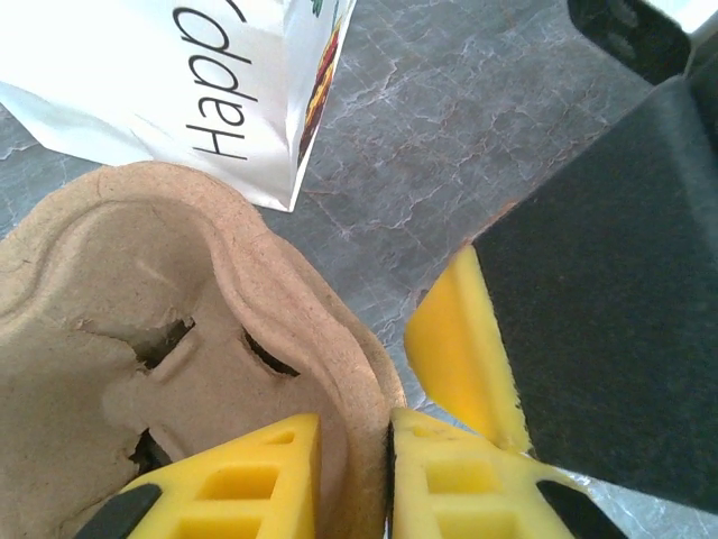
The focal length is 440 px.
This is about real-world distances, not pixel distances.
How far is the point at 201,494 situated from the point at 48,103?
0.484 ft

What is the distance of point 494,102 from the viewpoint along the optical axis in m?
0.232

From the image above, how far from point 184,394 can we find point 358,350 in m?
0.069

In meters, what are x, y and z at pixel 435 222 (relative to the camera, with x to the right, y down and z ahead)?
(0.039, -0.022, 0.207)

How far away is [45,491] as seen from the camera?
0.359ft

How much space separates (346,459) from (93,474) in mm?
81

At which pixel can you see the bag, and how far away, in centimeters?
(168,90), 13.1 centimeters

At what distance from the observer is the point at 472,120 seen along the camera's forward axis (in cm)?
22.6

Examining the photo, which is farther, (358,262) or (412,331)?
(358,262)

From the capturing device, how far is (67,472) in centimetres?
11.4

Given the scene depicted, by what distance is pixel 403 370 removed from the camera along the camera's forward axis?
0.185 metres

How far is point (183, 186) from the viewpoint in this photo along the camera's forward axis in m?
0.089

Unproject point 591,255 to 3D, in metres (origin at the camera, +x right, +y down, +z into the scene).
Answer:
(0.034, -0.002, 0.062)

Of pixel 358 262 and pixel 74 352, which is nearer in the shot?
pixel 74 352

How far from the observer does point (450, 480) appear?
69 mm

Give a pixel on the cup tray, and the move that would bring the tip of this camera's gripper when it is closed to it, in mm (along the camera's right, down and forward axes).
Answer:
(146, 314), offset (-56, -23, 23)

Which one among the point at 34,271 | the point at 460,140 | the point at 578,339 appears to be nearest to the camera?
the point at 578,339

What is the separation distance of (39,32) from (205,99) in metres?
0.044

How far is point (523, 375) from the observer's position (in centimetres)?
6.7
